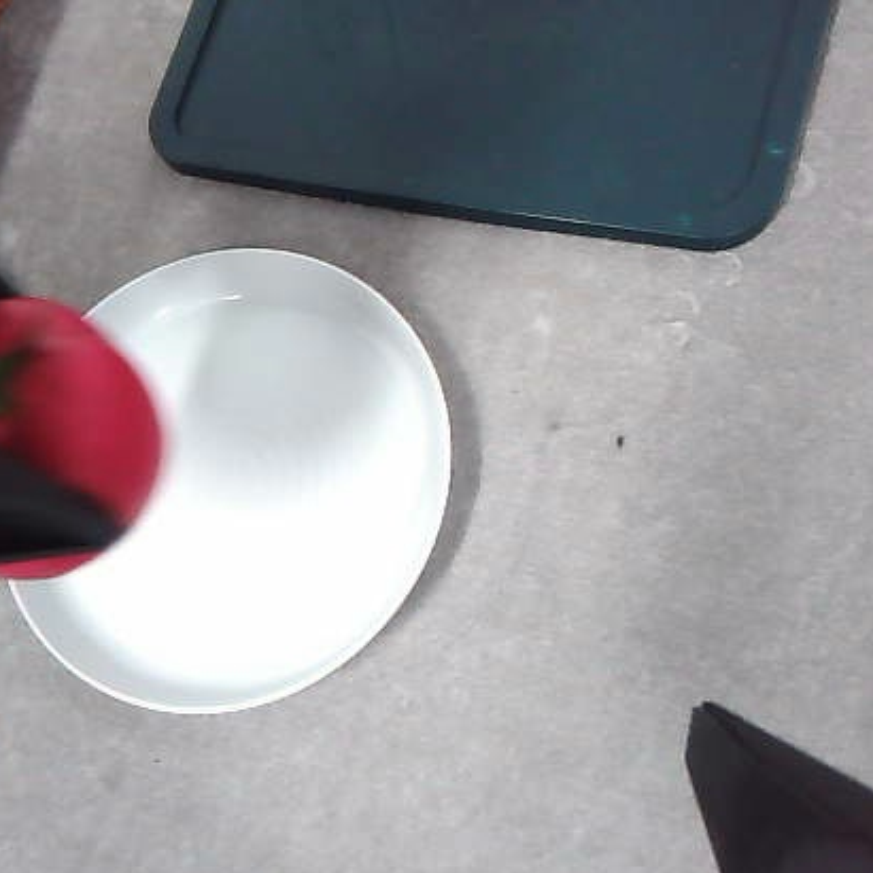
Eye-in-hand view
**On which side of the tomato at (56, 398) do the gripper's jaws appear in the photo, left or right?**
Right.

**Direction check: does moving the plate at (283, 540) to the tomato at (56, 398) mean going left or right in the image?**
Left.

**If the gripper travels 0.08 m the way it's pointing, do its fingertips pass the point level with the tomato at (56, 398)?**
No.

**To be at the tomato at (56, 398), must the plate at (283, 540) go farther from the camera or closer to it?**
Closer.

